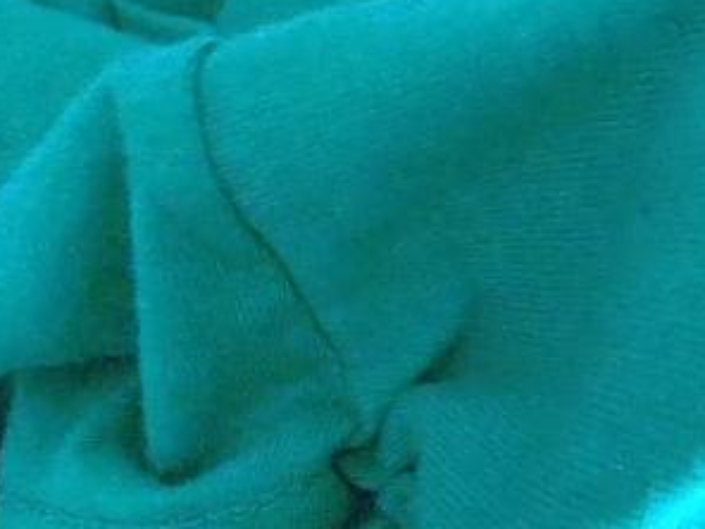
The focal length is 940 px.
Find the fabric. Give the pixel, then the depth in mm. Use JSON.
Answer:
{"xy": [637, 146], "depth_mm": 65}

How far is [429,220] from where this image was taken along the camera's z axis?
0.08 meters

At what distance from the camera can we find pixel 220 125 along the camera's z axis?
3.02 inches

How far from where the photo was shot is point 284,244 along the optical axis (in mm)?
79

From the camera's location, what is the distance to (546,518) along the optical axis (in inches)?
2.61

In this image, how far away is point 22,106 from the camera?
141 mm

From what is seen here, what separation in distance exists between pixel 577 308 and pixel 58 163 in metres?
0.05

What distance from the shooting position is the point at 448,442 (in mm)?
78

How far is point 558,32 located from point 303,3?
11.0cm

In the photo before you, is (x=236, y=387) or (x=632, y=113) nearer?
(x=632, y=113)

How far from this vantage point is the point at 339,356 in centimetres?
8.5

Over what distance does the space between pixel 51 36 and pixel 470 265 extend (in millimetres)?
96

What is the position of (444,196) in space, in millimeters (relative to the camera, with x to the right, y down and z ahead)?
(7, -5, 75)

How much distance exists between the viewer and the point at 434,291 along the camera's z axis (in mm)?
79

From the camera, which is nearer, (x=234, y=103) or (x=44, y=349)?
(x=234, y=103)

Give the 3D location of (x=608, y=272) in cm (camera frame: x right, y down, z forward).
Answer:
(1.9, 0.1, 6.7)
